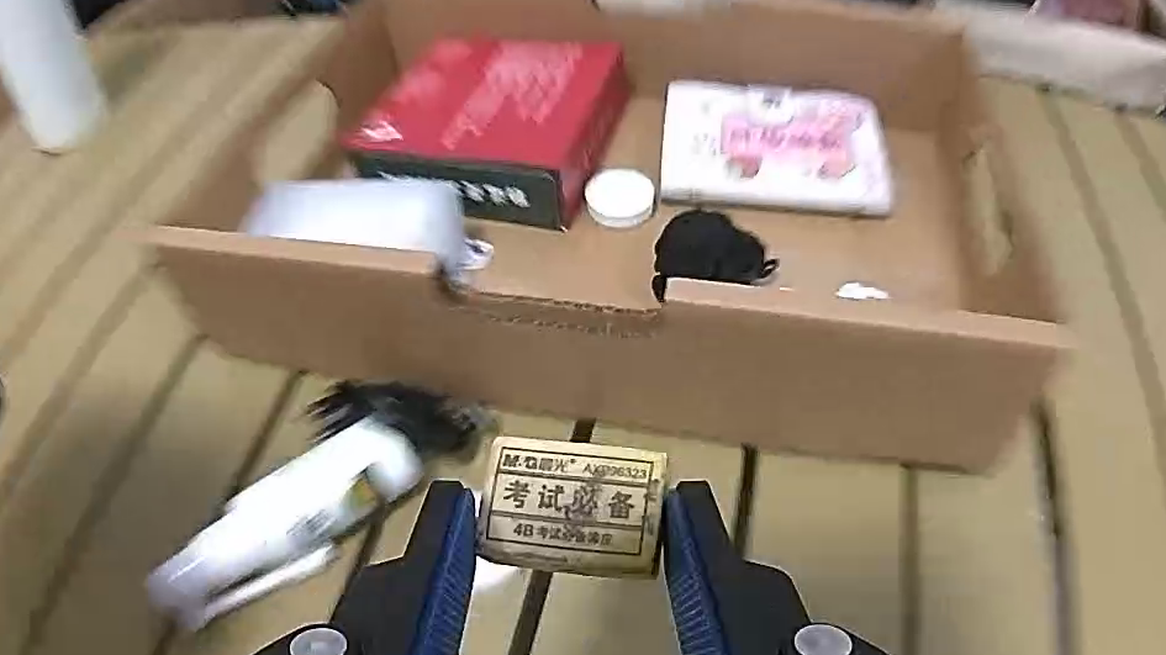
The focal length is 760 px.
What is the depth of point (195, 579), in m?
0.215
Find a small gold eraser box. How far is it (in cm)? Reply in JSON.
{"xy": [574, 510], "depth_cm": 11.6}
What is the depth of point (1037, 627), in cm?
19.6
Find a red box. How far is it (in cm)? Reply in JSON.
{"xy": [497, 112], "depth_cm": 33.5}
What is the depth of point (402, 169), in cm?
32.6
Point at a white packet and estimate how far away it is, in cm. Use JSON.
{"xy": [355, 214], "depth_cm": 28.9}
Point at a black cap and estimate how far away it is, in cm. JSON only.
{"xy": [422, 418], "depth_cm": 24.5}
